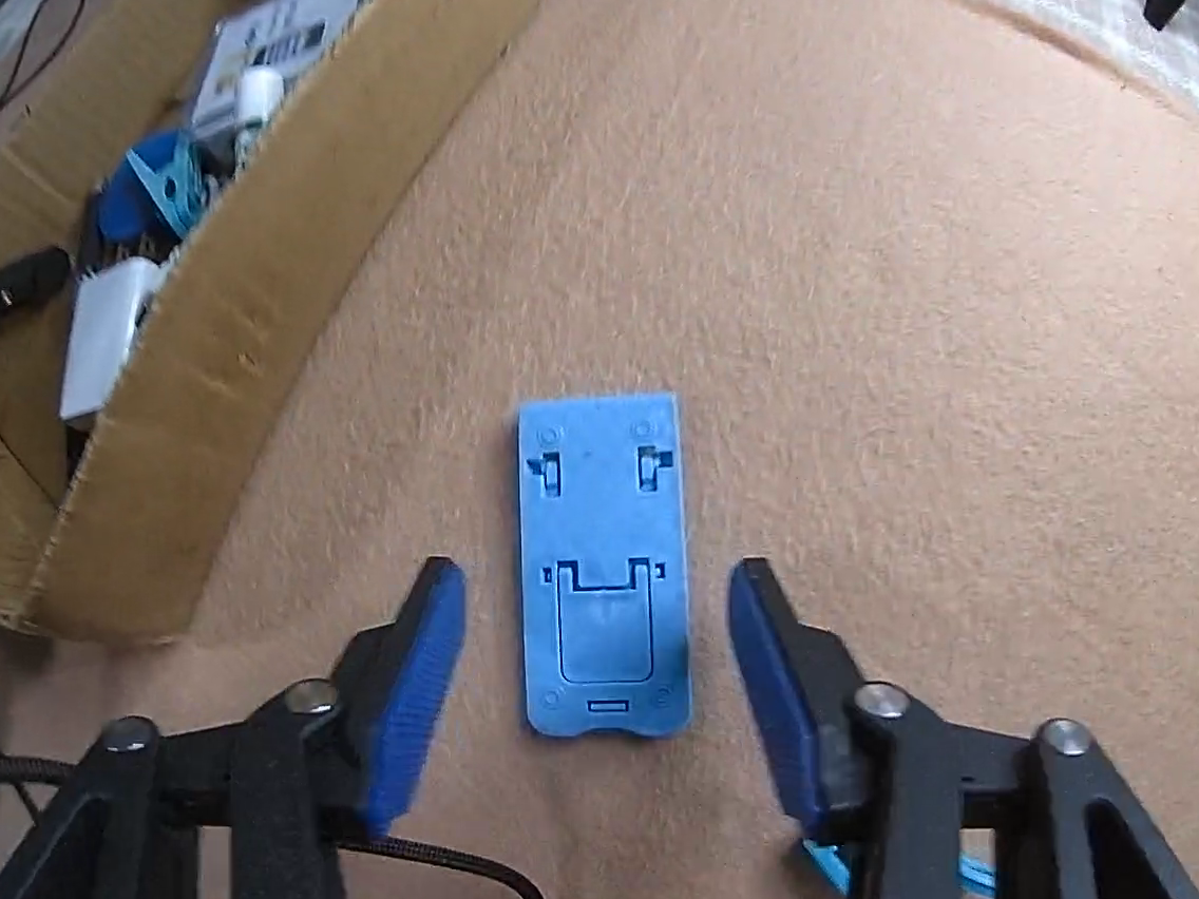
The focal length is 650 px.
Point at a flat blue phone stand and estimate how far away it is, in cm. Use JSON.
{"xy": [602, 571], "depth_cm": 14.0}
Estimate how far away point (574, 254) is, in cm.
17.1
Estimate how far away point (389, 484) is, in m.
0.159
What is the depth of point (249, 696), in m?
0.147
